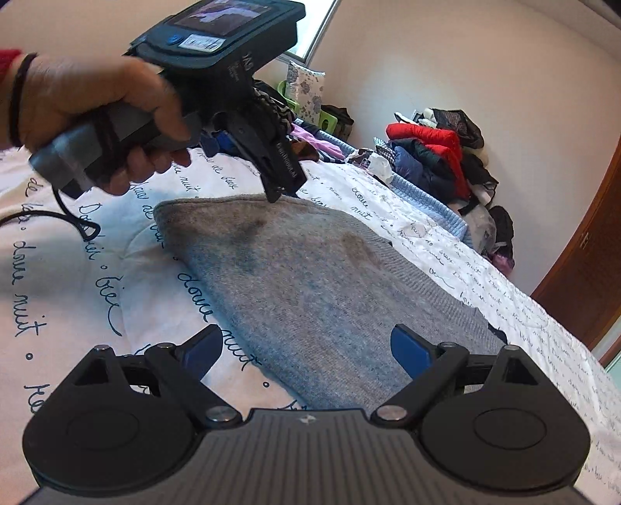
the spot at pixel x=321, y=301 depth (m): 0.23
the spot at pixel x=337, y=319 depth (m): 0.22
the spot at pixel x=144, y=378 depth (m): 0.08
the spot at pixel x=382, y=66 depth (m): 2.31
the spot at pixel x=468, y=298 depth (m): 0.39
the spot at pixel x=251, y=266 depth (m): 0.24
